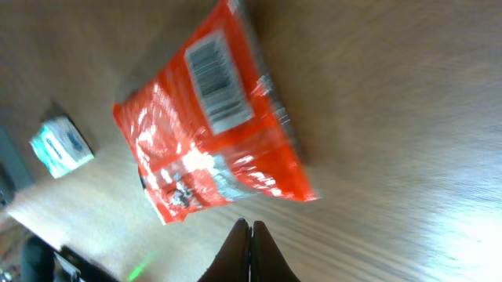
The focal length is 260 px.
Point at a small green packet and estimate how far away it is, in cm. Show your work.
Pixel: (60, 146)
Opposite edges: (43, 123), (74, 168)
Apparent span = sqrt((74 - 43)**2 + (168 - 123)**2) = 55 px
Physical span ~ 5.6 cm
Distance from the camera = focal length * physical span / apparent span = 260 * 5.6 / 55 = 26.5 cm
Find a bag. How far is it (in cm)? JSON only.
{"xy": [202, 122], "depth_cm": 13.8}
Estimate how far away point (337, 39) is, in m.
0.116
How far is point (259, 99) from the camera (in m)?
0.124
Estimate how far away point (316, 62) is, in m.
0.125
